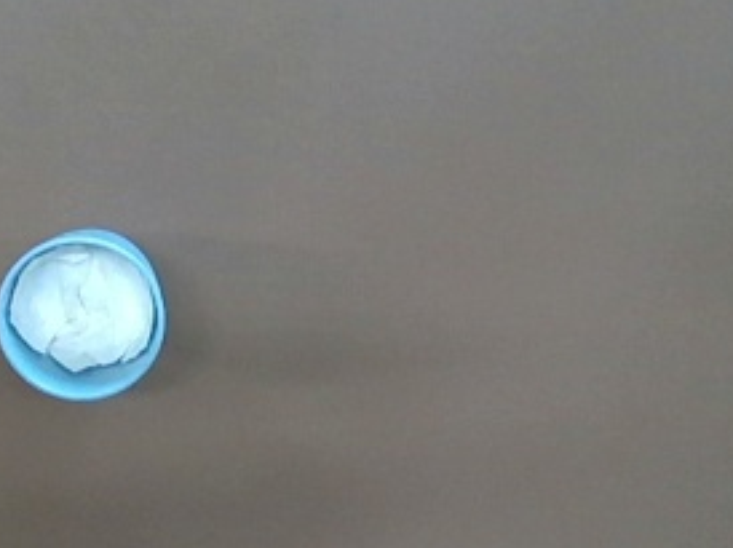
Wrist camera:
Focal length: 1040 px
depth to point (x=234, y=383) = 59.4cm
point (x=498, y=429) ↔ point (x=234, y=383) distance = 16.0cm
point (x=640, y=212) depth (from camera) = 61.8cm
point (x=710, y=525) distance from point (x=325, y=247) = 30.0cm
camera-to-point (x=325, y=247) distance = 58.9cm
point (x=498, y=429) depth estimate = 62.7cm
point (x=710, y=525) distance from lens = 66.2cm
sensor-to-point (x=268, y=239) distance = 58.3cm
